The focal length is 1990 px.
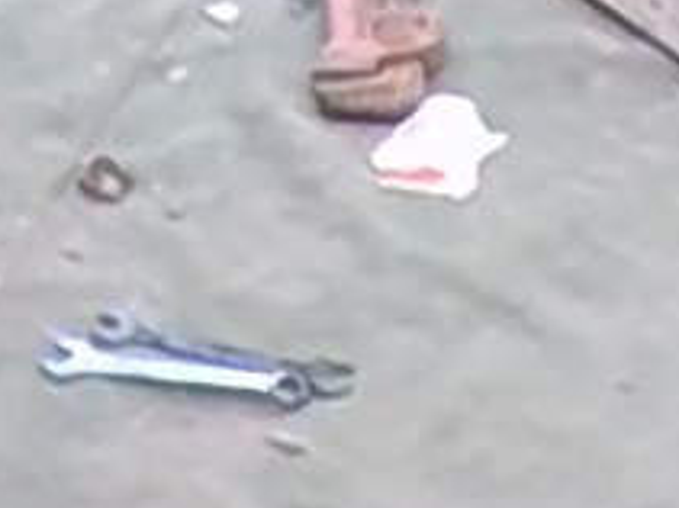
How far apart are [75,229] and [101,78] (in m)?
0.150

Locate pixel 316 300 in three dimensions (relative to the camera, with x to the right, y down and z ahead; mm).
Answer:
(-13, 27, 1161)

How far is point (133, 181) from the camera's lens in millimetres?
1233

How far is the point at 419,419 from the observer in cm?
109.3

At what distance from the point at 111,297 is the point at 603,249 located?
11.52 inches

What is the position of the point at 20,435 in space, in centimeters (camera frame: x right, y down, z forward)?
(-17.4, 10.0, 110.4)

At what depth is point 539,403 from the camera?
1.098m

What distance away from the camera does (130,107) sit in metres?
1.298

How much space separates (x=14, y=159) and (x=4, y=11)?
0.149 meters

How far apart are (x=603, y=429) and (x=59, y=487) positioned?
0.294 m

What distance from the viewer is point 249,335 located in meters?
1.142

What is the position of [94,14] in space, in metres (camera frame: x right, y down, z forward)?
(-0.166, -0.163, 1.369)

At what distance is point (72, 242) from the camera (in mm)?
1211

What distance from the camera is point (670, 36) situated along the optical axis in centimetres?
133.4

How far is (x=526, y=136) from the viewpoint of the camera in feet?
4.190

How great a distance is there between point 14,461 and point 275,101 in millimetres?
316

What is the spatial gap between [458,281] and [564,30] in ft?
0.838

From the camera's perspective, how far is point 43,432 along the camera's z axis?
1107 millimetres
